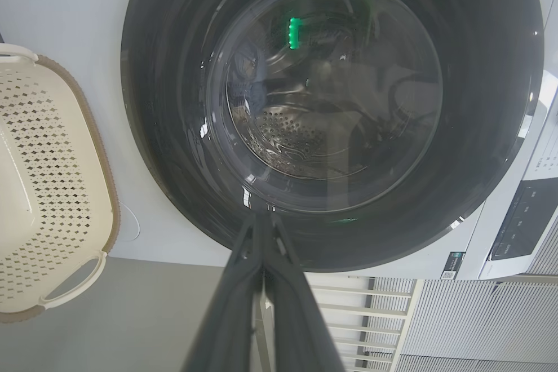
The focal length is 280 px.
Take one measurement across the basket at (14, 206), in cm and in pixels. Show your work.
Real size ≈ 30.3 cm
Opposite edges: (14, 45), (14, 321)
Size in the image = 321 - 45 = 276 px
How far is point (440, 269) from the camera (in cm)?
42.3
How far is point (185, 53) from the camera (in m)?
0.316
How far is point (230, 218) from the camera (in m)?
0.401
